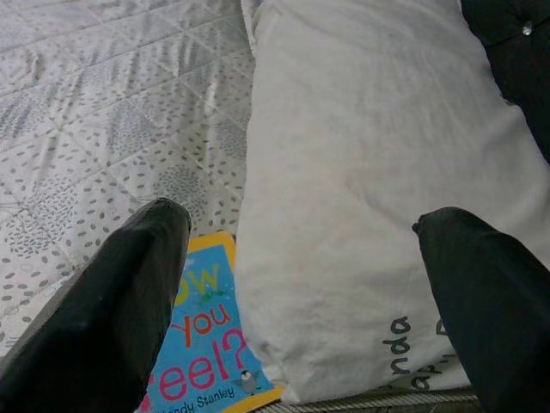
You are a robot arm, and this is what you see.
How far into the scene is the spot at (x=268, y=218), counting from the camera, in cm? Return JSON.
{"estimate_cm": 34.2}
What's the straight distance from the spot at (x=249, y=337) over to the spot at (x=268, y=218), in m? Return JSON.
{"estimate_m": 0.113}
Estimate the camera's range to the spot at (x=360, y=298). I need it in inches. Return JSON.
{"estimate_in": 11.4}
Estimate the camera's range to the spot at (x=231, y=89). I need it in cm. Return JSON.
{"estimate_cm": 60.5}
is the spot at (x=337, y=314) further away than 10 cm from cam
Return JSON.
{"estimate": true}
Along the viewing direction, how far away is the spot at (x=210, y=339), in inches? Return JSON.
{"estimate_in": 14.1}
